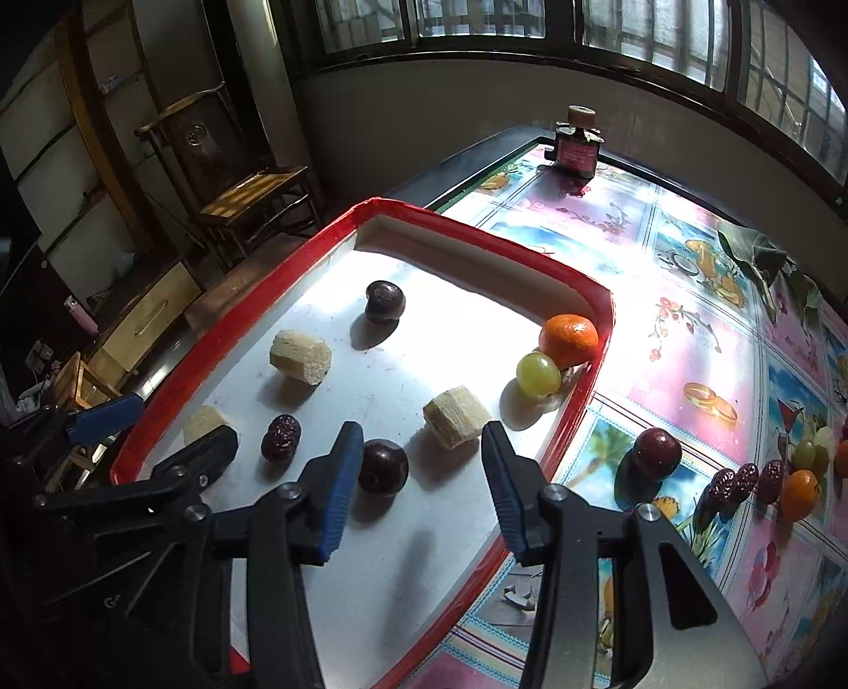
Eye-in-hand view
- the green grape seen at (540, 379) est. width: 22 mm
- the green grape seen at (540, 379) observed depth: 162 mm
